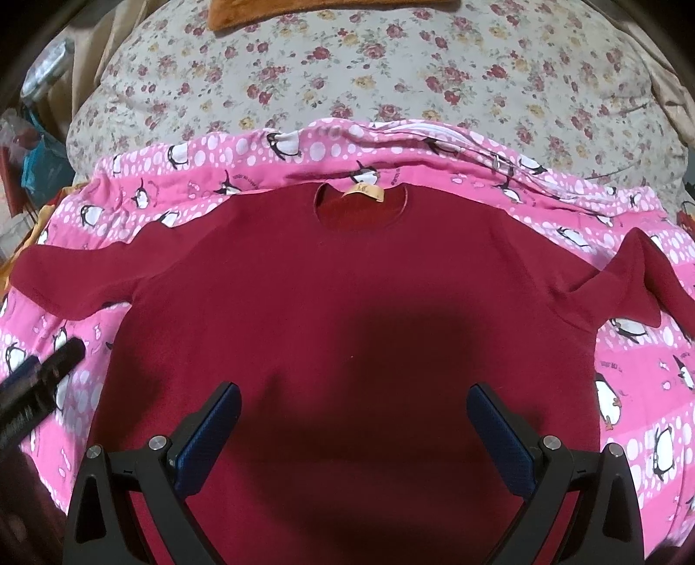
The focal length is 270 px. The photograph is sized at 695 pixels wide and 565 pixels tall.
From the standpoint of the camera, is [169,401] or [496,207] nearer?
[169,401]

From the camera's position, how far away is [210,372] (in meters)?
0.152

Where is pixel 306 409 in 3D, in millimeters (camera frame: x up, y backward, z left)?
(-54, -136, 23)

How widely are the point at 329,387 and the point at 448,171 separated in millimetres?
288

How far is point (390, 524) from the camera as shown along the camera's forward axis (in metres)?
0.094

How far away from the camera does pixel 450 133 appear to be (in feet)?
0.804

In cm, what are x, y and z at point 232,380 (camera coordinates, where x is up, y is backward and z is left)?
(-4.4, -14.8, 7.2)

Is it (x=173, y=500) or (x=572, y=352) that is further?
(x=572, y=352)

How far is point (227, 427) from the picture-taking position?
0.095m

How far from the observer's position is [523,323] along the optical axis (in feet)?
0.501

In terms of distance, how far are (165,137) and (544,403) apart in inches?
23.37

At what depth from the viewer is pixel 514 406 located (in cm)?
12.2

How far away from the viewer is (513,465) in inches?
2.55

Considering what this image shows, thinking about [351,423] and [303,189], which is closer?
[351,423]

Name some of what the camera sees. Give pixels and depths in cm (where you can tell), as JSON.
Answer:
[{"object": "pink penguin blanket", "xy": [642, 391]}, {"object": "tan label", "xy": [362, 191], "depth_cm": 28.3}, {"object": "floral cover", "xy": [391, 78]}]

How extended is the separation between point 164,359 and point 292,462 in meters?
0.118

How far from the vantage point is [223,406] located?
0.093 metres

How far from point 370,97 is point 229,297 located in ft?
1.007
